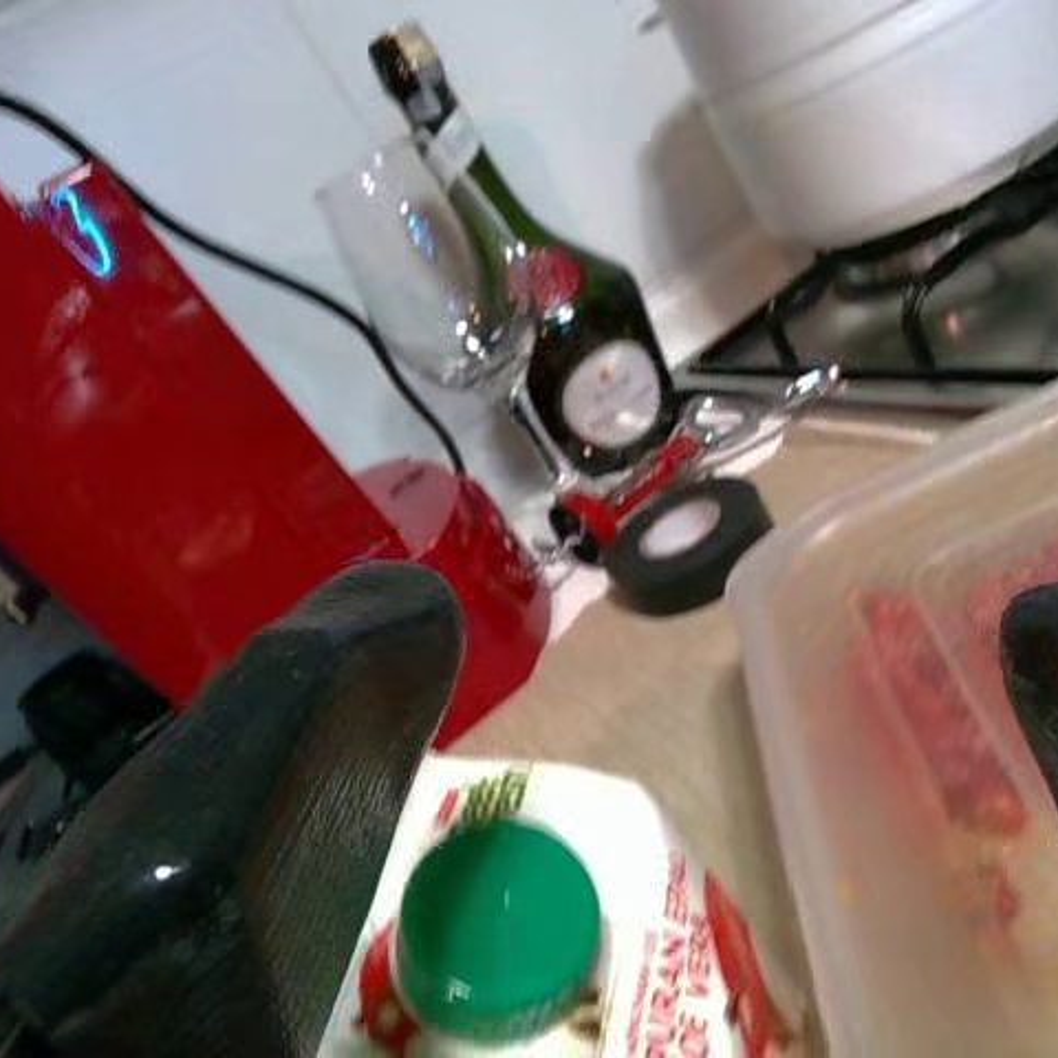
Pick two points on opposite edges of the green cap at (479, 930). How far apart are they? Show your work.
Physical size ≈ 2.8 cm
Edges: (397, 930), (600, 930)
Size in pixels = 600 - 397 = 203 px
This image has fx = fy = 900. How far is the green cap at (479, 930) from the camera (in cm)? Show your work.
Depth = focal length * physical size / size in pixels = 900 * 2.8 / 203 = 12.4 cm
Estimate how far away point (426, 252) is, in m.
0.409
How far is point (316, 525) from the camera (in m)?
0.343
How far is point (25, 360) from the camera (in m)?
0.275
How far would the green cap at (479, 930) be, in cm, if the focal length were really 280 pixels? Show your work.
Depth = focal length * physical size / size in pixels = 280 * 2.8 / 203 = 3.9 cm
